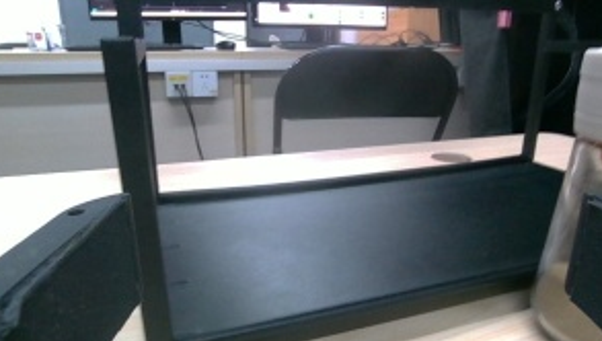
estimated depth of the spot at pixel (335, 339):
0.233 meters
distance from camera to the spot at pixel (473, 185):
0.415 meters
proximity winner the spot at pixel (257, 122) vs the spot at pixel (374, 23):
the spot at pixel (257, 122)
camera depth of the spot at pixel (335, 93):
1.085 meters
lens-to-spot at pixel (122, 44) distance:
0.138 meters
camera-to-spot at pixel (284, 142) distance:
1.634 meters
